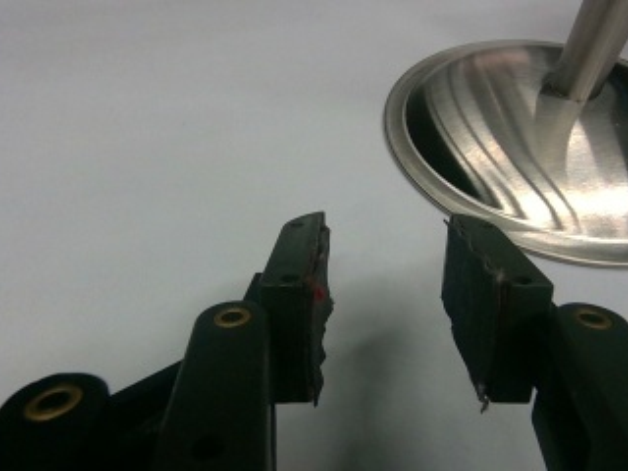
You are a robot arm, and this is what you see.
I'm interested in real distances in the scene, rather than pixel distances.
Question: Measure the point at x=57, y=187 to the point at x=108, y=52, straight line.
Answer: ~108 mm.

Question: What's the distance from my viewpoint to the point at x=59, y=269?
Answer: ~149 mm.

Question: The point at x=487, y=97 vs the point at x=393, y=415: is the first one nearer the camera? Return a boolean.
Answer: False

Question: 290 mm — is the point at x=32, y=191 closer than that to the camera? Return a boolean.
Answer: True

